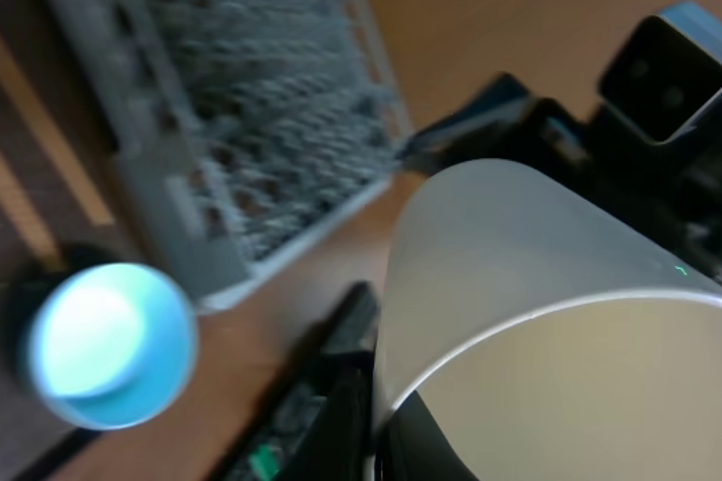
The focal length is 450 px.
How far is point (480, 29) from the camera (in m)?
0.823
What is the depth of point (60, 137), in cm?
36.5
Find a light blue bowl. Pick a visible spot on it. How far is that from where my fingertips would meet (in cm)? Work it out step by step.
Where the fingertips would meet: at (363, 391), depth ≈ 9.5 cm
Light blue bowl: at (110, 351), depth ≈ 36.5 cm
Forward = object depth − fingertip depth = 36.5 − 9.5 = 27.0 cm
Right of the fingertips ≈ -21.0 cm
Down from the fingertips ≈ 6.4 cm
Straight-line distance = √(forward² + right² + down²) = √(27.0² + (-21.0)² + 6.4²) = 34.8 cm
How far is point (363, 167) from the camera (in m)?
0.761
